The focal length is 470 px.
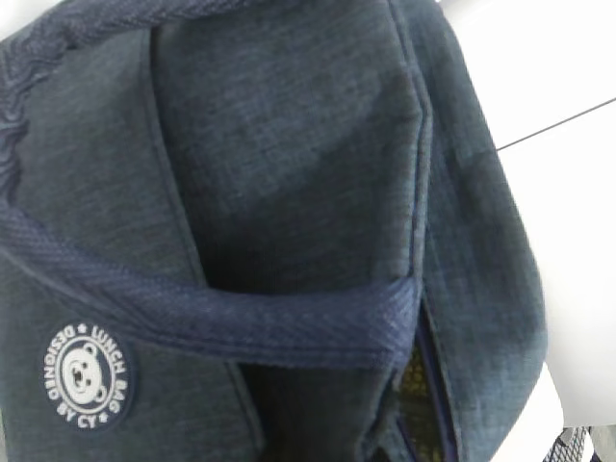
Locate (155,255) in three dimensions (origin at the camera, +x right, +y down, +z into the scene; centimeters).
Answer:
(-4.3, 1.1, 13.3)

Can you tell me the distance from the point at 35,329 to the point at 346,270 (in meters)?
0.110

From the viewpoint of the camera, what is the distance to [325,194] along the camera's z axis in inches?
4.85

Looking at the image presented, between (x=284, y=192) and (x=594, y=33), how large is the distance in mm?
698

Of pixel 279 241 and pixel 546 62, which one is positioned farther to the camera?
pixel 546 62

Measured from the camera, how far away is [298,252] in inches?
4.98

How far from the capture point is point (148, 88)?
0.444 feet

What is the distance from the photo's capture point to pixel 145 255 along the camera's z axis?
0.440 ft

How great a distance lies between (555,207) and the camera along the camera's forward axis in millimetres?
710

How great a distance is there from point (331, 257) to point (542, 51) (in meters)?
0.699

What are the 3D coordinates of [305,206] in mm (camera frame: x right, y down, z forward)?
(-1, -2, 125)

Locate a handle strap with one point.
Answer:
(242,321)

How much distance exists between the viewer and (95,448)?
14.8cm

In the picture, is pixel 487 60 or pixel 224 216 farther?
pixel 487 60

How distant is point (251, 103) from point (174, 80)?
2.5cm

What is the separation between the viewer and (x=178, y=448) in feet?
0.436

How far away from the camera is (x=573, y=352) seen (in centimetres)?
72.0
